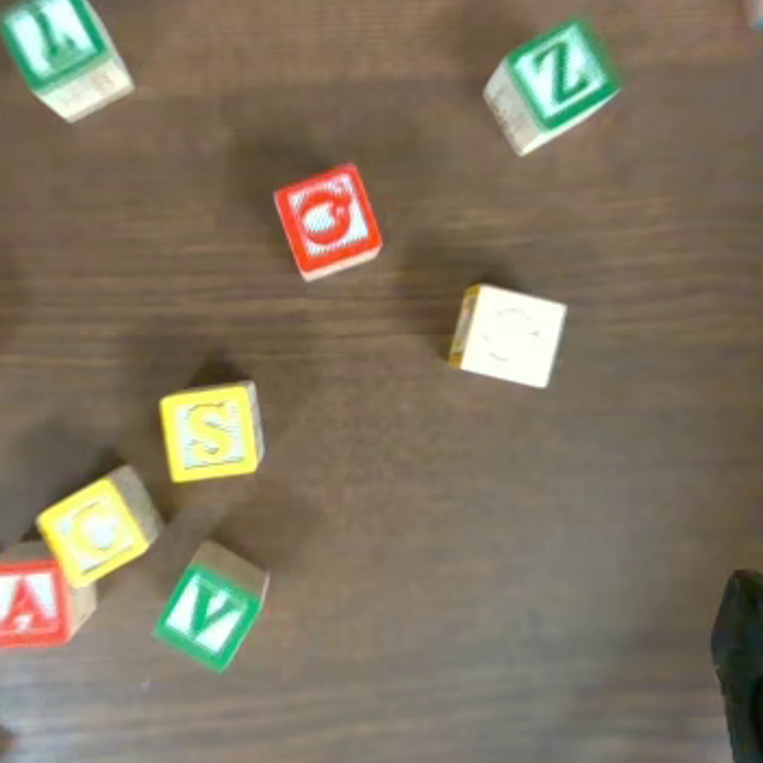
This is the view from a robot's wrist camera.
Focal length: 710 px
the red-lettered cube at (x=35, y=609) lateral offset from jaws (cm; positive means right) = -10
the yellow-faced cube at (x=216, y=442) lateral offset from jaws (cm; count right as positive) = -4
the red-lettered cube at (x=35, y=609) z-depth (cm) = 25
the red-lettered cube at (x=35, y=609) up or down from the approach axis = down
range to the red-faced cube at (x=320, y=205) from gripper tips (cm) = 17
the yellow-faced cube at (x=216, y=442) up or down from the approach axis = down
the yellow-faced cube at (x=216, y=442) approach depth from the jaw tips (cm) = 14
